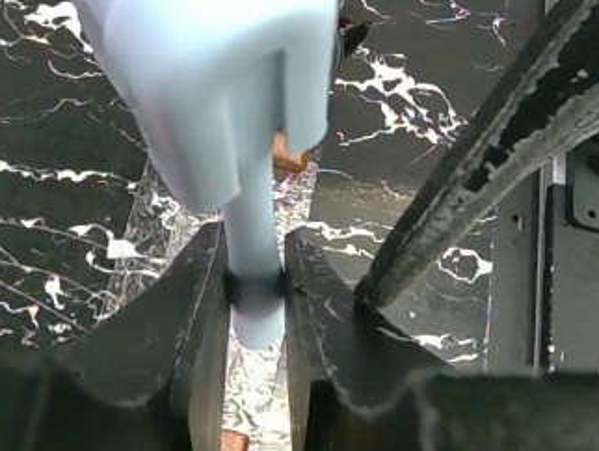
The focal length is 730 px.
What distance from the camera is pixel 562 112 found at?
7.7cm

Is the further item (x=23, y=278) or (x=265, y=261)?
(x=23, y=278)

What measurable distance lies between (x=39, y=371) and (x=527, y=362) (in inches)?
20.20

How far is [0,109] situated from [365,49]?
0.909ft

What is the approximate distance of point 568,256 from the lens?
0.535m

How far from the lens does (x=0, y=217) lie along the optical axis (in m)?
0.471

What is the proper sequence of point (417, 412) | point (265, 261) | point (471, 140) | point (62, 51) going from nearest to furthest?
point (417, 412) < point (471, 140) < point (265, 261) < point (62, 51)

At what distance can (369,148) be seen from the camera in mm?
538

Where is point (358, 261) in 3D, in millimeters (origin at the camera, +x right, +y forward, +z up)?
(40, 508, -24)

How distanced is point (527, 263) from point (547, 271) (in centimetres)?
1.5

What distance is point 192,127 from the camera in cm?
7.9

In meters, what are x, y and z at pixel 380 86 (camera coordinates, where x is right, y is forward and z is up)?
(0.062, 0.556, 0.107)

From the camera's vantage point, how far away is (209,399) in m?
0.104

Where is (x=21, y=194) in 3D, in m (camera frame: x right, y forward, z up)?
(-0.187, 0.478, 0.021)

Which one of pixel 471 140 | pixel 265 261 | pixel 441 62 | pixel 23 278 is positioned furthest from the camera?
pixel 441 62

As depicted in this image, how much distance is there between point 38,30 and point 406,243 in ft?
1.623

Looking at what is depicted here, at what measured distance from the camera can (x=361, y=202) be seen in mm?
523

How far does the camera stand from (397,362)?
0.268 feet

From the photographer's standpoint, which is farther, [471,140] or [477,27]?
[477,27]

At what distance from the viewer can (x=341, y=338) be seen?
0.295ft

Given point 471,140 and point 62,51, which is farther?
point 62,51

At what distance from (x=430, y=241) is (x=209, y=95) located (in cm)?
3.4

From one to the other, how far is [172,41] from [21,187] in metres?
0.444
